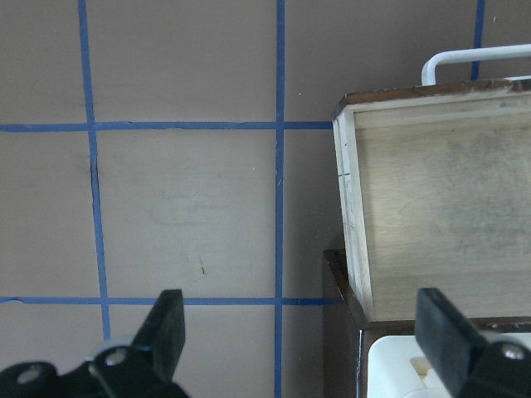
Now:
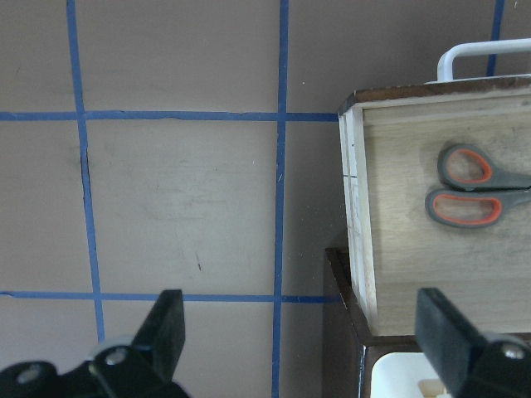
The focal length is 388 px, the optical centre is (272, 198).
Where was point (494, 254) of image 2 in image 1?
[483, 247]
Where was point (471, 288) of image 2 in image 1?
[462, 281]
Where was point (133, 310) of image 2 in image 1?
[138, 314]
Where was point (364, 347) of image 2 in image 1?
[360, 331]
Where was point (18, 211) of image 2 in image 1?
[30, 218]
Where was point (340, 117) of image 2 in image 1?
[334, 121]
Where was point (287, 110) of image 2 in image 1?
[285, 119]
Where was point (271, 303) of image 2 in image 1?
[273, 306]
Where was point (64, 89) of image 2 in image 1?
[76, 103]
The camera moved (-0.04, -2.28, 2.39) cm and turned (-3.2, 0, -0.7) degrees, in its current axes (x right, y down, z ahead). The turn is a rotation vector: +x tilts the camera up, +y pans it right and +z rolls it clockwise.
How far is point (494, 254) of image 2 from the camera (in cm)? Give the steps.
Match in image 1: (483, 247)
Lens distortion: small
Without the rotation = (483, 247) rotated by (3.2, 0, 0.7) degrees = (481, 228)
Shift in y = 228 - 254 = -26 px
Pixels from centre = 228 - 198 = 30 px
Depth = (focal length · move down - pixels from centre · move ahead) / shift = (388 · (-2.28) - 30 · 2.39) / (-26) = (-884.64 - 71.7) / (-26) = -956.34 / (-26) = 36.8 cm
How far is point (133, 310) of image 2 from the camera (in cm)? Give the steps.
Match in image 1: (138, 314)
Lens distortion: small
Without the rotation = (138, 314) rotated by (3.2, 0, 0.7) degrees = (139, 289)
Shift in y = 289 - 310 = -21 px
Pixels from centre = 289 - 198 = 91 px
Depth = (focal length · move down - pixels from centre · move ahead) / shift = (388 · (-2.28) - 91 · 2.39) / (-21) = (-884.64 - 217.49) / (-21) = -1102.13 / (-21) = 52.5 cm
